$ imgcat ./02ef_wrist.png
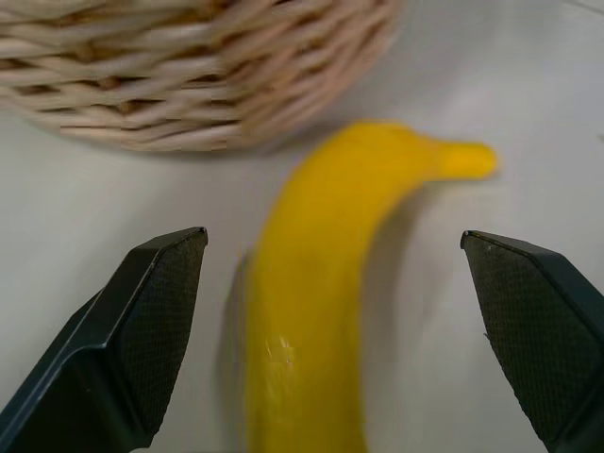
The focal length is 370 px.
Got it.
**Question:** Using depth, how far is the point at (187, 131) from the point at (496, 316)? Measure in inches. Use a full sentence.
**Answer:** The point at (187, 131) and the point at (496, 316) sit about 4 inches from each other.

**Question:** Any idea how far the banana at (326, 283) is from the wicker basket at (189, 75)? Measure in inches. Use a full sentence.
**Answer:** In the real scene, the banana at (326, 283) and the wicker basket at (189, 75) are separated by 3 inches, point to point.

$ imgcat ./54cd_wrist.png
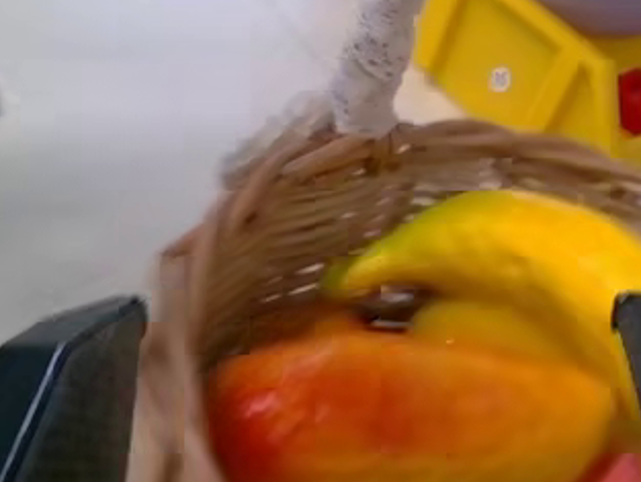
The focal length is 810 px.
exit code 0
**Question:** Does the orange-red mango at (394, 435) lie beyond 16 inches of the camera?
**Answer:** No.

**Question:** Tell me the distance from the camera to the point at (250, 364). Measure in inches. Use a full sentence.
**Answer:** The point at (250, 364) lies at roughly 7 inches from the camera.

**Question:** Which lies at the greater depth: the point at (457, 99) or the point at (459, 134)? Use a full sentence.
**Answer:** Of the point at (457, 99) and the point at (459, 134), the more distant from the viewpoint is the point at (457, 99).

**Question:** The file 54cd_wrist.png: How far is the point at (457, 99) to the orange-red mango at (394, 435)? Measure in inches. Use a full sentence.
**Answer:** The segment joining the point at (457, 99) and the orange-red mango at (394, 435) has a length of 13 inches.

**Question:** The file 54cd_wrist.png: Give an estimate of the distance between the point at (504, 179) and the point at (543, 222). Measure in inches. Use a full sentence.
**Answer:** The point at (504, 179) and the point at (543, 222) sit about 2 inches from each other.

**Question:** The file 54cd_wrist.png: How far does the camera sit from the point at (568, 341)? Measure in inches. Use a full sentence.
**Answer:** Along the camera's viewing axis, the point at (568, 341) is 8 inches out.

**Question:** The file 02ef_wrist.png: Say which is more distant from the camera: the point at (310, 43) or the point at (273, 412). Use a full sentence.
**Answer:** Of the point at (310, 43) and the point at (273, 412), the one farther from the camera is the point at (310, 43).

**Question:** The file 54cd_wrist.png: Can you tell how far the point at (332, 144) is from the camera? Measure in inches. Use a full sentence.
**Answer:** From where the picture was taken, the point at (332, 144) is about 9 inches away.

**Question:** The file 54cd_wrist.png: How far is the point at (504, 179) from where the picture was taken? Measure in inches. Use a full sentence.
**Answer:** As far as I can tell, the point at (504, 179) is 10 inches from the camera.

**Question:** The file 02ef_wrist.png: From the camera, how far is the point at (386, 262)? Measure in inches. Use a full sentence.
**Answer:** The distance between the lens and the point at (386, 262) is 5 inches.

